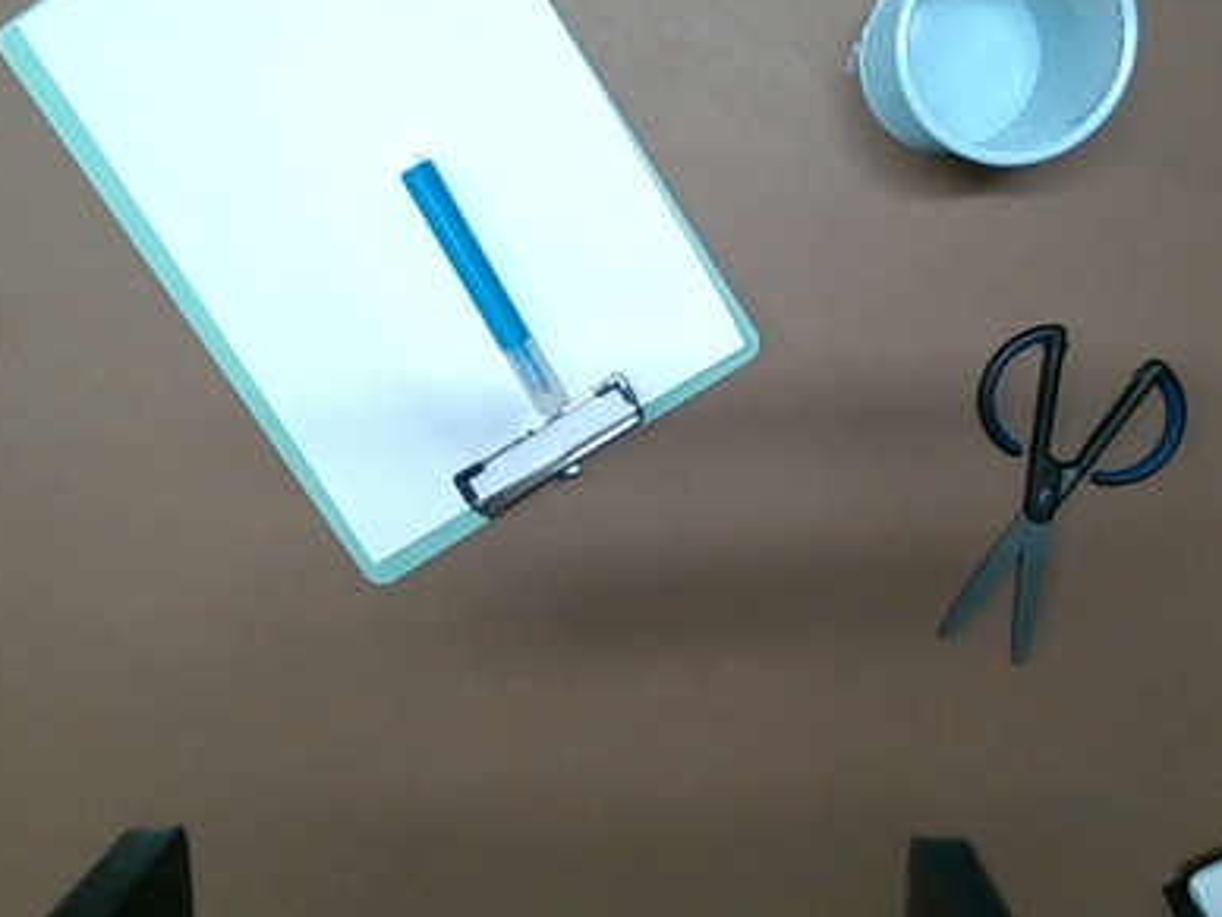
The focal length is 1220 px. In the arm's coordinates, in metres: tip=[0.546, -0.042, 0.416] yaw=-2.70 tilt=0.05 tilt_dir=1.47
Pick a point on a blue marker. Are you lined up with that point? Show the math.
Blue marker: at (426, 184)
Going straight down, the gripper lands at: (633, 410)
Error right in the picture ≈ -0.090 m
Error up in the picture ≈ 0.104 m
Picture right, in the arm's axes = (cos(yaw), sin(yaw)) = (cos(-2.70), sin(-2.70)) = (-0.904, -0.427)
Picture up, in the arm's axes = (-sin(yaw), cos(yaw)) = (0.427, -0.904)
Move = error right × picture right + error up × picture up = -0.090 × (-0.904, -0.427) + 0.104 × (0.427, -0.904) = (0.126, -0.056) m
Goal = tip + move = (0.546, -0.042) + (0.126, -0.056) = (0.672, -0.098) m
Distance to move = √(0.126² + (-0.056)²) = 0.138 m
Lined up (within 0.02 m)? 0.138 ≥ 0.02, so no
